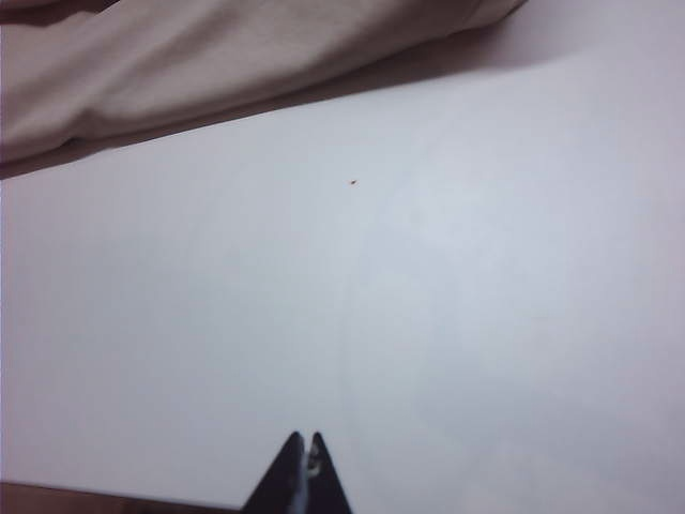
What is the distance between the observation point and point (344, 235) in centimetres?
20.6

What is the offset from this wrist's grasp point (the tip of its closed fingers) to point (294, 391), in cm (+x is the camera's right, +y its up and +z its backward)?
(-1.1, -1.3, -8.5)

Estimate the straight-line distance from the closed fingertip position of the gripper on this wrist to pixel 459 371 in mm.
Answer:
78

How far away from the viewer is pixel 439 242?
7.30 inches

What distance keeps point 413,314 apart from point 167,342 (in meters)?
0.115

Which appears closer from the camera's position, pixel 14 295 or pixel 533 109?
pixel 533 109

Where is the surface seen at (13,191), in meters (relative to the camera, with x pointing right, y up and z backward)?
(-0.239, 0.046, -0.348)

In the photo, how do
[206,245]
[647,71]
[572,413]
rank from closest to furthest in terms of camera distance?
[572,413] → [647,71] → [206,245]

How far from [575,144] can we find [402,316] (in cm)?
9.0

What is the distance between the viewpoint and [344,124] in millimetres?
238

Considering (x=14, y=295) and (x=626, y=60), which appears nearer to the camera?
(x=626, y=60)

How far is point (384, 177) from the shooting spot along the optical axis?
21.2 cm

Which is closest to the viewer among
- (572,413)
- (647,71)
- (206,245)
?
(572,413)

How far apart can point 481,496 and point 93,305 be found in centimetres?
20.8

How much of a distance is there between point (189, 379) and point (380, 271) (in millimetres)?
92

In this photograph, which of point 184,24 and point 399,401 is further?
point 184,24

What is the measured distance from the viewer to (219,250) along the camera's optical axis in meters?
0.233

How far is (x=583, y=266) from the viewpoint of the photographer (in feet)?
0.523

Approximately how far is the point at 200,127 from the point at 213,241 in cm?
8.7

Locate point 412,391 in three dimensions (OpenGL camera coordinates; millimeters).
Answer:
(21, -45, -163)

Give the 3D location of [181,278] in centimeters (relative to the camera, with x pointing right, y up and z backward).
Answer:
(-8.1, -1.1, -23.5)

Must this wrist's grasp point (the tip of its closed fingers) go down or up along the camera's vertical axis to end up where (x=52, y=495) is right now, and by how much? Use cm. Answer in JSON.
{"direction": "down", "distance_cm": 6.4}

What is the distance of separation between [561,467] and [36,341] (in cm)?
25.6

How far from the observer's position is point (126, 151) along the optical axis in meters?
0.310

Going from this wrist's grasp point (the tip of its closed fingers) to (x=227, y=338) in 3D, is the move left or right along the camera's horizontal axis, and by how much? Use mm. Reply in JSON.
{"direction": "left", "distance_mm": 42}

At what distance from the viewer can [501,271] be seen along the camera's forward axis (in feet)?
0.558

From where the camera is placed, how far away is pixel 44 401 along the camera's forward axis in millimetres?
234
